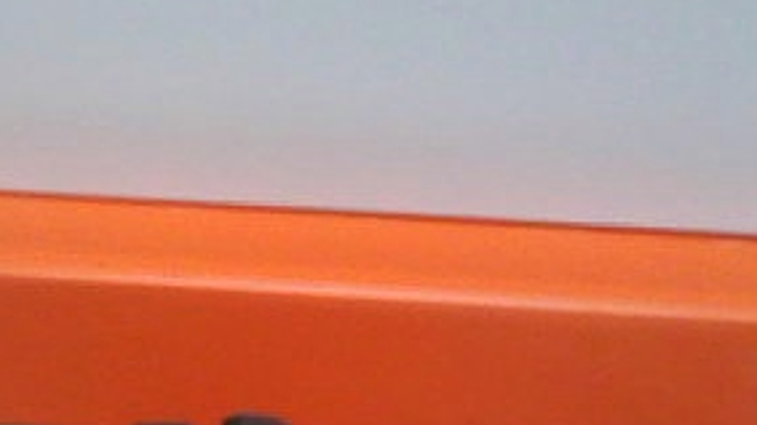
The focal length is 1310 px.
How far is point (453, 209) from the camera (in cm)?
18.9
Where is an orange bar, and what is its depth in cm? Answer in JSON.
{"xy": [448, 338], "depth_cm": 16.7}
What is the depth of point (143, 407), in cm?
17.4
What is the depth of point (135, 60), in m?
0.182
